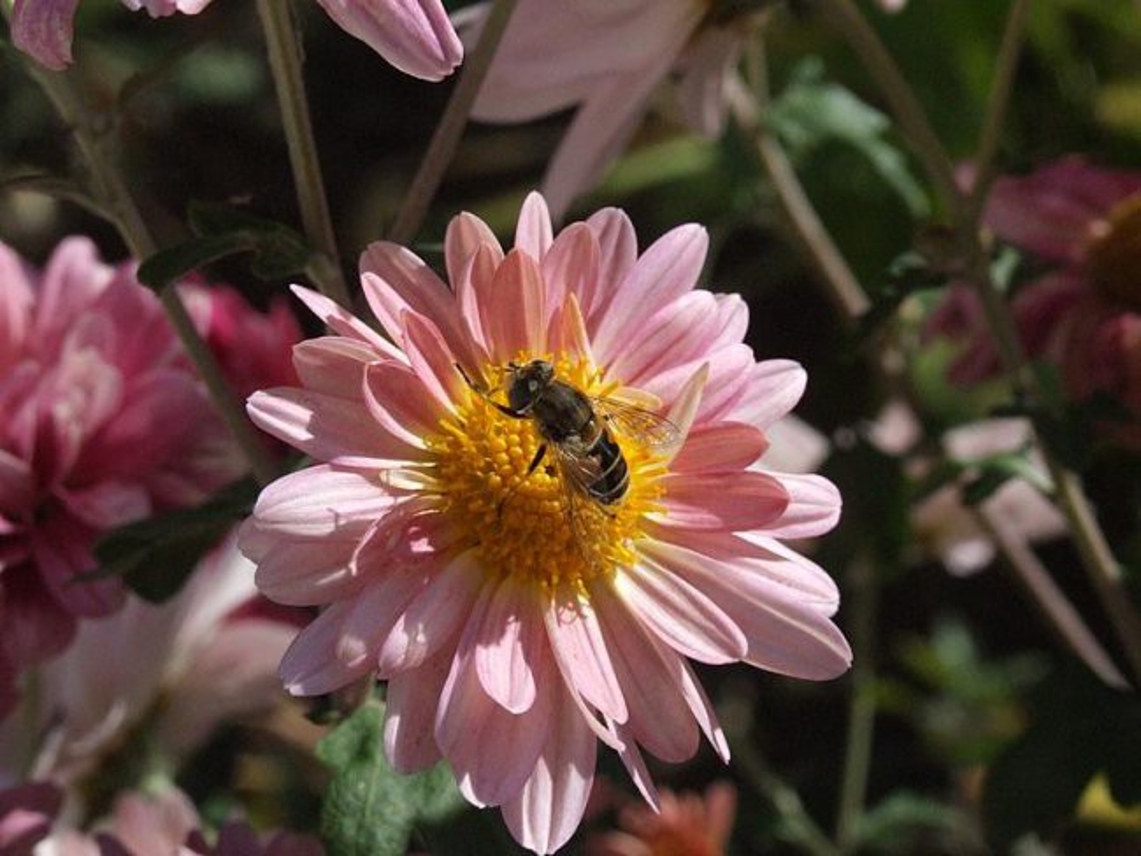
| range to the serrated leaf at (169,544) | 22 centimeters. |
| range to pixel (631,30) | 23 centimeters. |
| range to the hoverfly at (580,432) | 20 centimeters. |
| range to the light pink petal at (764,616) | 19 centimeters. |
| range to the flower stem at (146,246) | 21 centimeters. |
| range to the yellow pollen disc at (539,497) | 20 centimeters. |
